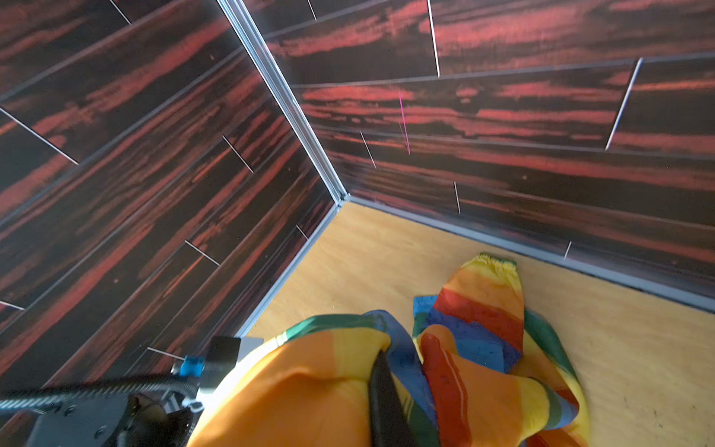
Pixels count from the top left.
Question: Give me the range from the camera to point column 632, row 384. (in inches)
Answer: 15.2 inches

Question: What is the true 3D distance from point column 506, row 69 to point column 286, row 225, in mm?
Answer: 690 millimetres

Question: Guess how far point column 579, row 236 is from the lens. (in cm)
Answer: 47.9 centimetres

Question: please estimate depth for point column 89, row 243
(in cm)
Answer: 48.0 centimetres

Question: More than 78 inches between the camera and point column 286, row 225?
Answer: no

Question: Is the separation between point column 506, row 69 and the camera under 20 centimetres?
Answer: no

